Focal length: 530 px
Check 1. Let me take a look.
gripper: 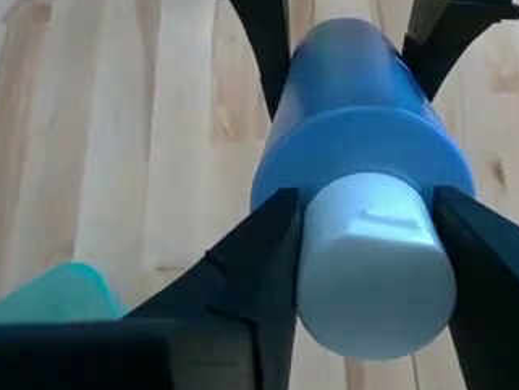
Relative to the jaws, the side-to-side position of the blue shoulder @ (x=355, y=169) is 0.005 metres left.
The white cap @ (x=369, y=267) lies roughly 0.022 metres from the fingertips.
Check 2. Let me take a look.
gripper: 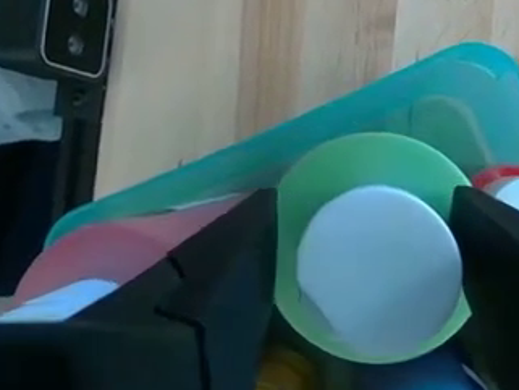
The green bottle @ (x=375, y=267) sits 0.095 metres from the camera.
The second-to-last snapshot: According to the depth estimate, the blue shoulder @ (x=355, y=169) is 0.110 metres from the camera.
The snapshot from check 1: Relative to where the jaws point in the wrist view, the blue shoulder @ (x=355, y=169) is 0.008 metres up.
